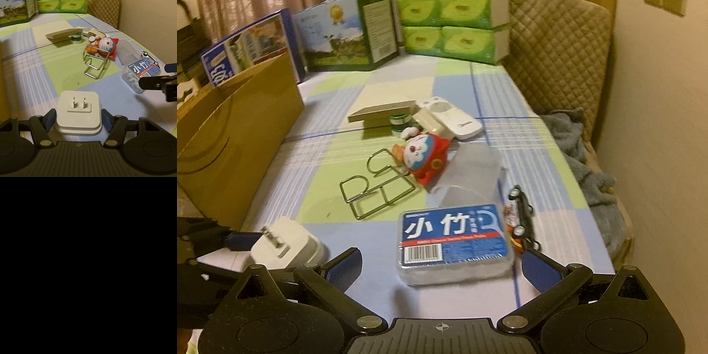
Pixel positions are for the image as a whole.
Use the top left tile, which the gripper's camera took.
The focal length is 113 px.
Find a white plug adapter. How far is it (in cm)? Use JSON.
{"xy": [78, 113], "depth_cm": 13.3}
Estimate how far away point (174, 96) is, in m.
0.09
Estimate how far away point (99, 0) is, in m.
0.62
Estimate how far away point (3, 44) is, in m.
0.30
